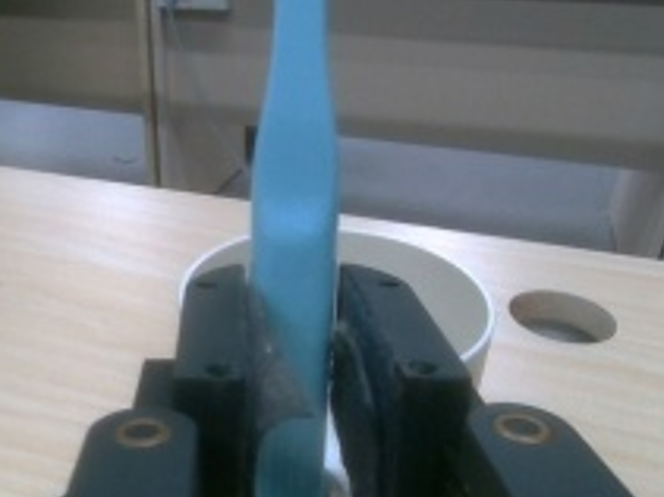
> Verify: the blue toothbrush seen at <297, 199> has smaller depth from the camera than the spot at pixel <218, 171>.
Yes.
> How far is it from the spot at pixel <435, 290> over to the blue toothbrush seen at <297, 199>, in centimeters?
About 10 centimeters.
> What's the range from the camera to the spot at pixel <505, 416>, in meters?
About 0.08 meters.
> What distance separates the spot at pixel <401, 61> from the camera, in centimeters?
About 150 centimeters.
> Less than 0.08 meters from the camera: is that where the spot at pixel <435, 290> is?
No.
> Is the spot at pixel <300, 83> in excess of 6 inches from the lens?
No.
